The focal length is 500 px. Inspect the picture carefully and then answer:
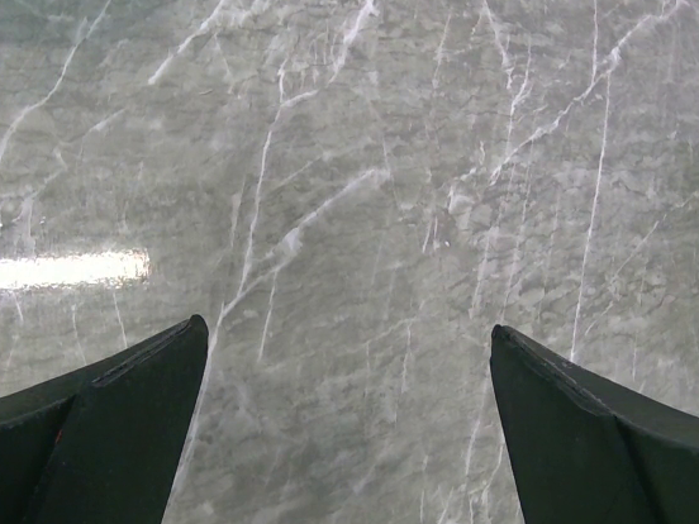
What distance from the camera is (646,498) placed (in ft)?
0.21

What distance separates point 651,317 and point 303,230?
34.3cm

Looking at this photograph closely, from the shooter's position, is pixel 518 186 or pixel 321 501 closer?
pixel 321 501

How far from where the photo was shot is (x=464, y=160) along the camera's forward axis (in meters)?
0.39

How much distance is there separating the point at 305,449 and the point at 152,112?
0.23 m

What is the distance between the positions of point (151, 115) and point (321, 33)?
13.6 centimetres

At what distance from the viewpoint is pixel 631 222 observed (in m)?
0.46

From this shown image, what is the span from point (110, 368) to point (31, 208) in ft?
0.73

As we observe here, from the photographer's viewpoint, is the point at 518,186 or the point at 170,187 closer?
the point at 170,187

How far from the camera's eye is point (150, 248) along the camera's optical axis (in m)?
0.30

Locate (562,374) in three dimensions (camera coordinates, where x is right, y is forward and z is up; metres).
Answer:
(0.044, 0.101, -0.023)

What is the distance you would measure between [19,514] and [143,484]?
0.132 feet

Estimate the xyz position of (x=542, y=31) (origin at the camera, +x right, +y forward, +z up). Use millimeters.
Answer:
(175, 444, 209)

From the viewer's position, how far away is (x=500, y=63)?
42.0 centimetres

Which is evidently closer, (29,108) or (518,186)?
(29,108)

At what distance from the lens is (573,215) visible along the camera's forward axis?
1.408 feet

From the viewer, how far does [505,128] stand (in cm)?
41.3

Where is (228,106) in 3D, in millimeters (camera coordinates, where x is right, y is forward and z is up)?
(-79, 328, 101)

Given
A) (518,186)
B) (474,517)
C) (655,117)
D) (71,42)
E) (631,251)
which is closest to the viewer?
(71,42)

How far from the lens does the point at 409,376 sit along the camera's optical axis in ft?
1.15

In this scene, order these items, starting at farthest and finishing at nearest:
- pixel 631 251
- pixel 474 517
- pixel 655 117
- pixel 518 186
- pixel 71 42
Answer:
pixel 655 117 > pixel 631 251 > pixel 518 186 > pixel 474 517 > pixel 71 42

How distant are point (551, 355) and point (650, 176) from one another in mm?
450

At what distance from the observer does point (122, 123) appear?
0.30m
